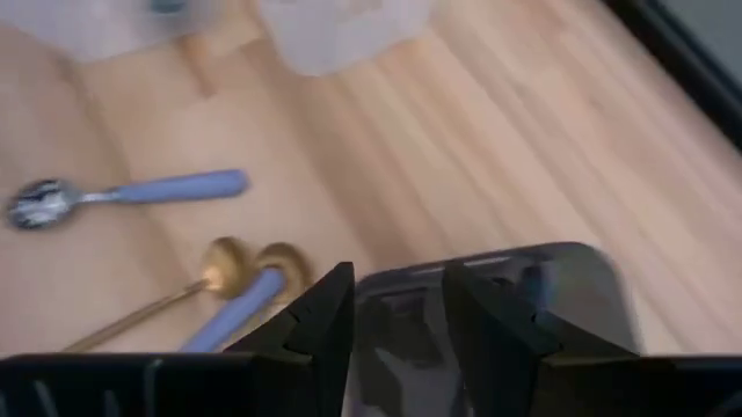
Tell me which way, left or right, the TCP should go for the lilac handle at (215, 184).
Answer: left
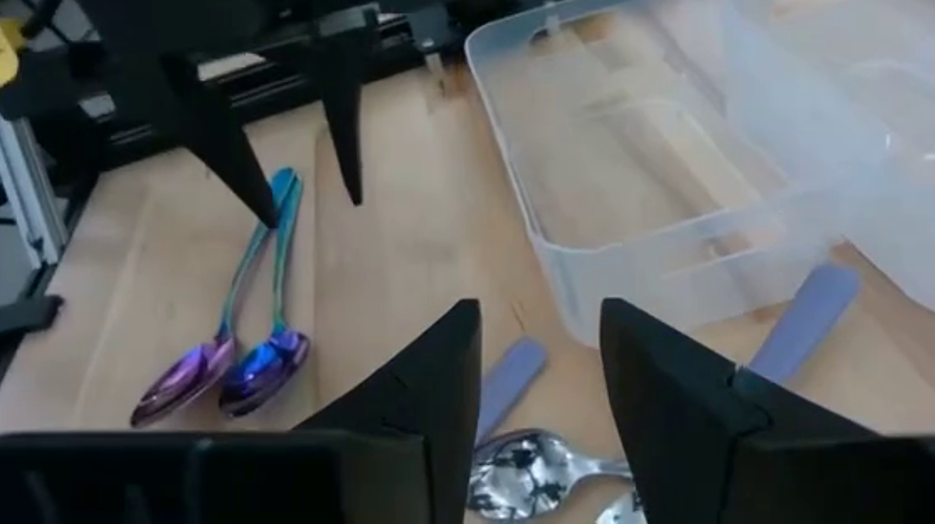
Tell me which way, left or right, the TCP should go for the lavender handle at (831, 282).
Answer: right
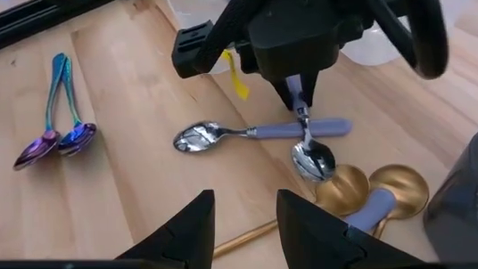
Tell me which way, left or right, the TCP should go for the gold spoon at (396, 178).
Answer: right
